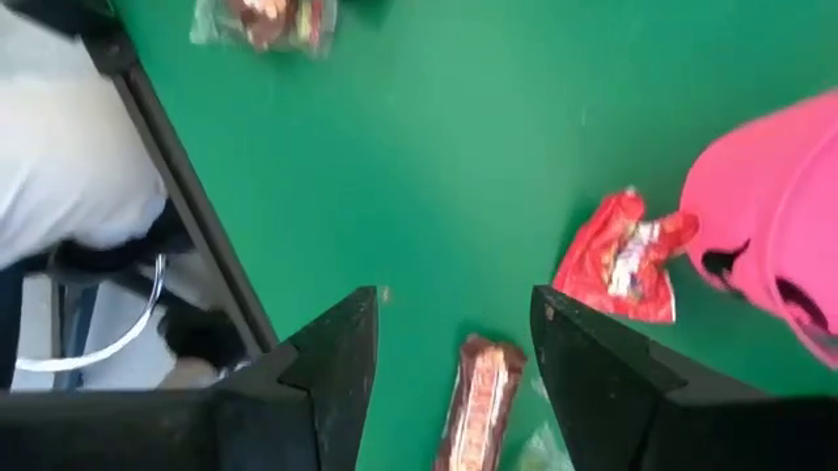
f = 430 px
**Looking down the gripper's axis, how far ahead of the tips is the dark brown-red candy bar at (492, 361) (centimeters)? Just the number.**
11.1

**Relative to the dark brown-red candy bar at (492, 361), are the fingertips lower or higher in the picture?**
Higher.

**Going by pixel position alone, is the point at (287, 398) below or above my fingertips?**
Below.

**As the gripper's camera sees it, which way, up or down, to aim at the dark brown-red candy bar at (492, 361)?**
down

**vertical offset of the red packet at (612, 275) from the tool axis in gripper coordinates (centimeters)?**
5.3 down

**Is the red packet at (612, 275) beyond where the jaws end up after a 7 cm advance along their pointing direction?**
Yep.

